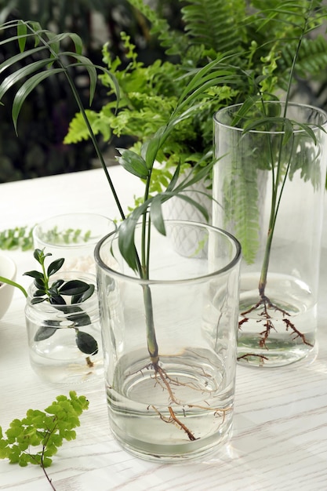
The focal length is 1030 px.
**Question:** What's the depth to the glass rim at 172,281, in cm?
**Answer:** Around 68.5 cm.

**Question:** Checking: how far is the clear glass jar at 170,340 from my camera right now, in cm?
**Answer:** Maybe 74.2 cm.

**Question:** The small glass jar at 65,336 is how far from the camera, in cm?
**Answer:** I'd estimate 84.5 cm.

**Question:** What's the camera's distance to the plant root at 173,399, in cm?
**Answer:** Its depth is about 73.0 cm.

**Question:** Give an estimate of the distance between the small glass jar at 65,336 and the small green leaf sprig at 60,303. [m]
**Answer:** Somewhere around 0.040 m.

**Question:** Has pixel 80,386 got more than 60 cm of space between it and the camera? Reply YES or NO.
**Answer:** YES

